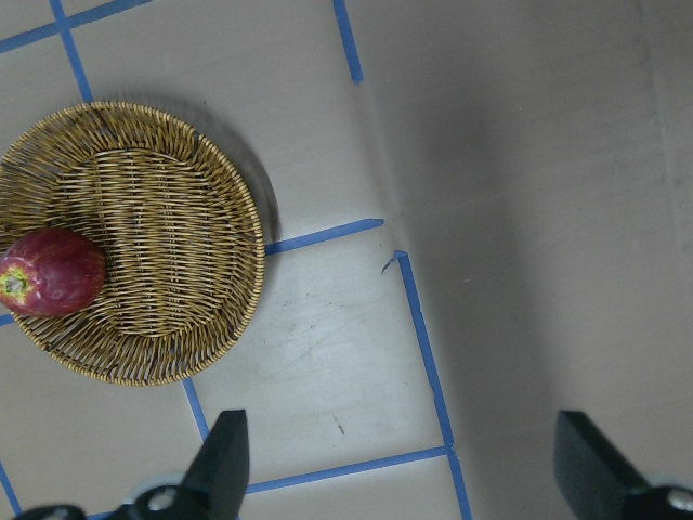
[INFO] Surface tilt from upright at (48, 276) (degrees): 50°
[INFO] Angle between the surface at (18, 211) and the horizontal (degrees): 34°
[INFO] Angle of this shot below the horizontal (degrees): 77°
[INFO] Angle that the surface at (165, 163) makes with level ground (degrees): 3°
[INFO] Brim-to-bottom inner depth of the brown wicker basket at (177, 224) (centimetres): 3.2 centimeters
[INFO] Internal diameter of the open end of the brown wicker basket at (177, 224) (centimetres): 23.9 centimeters
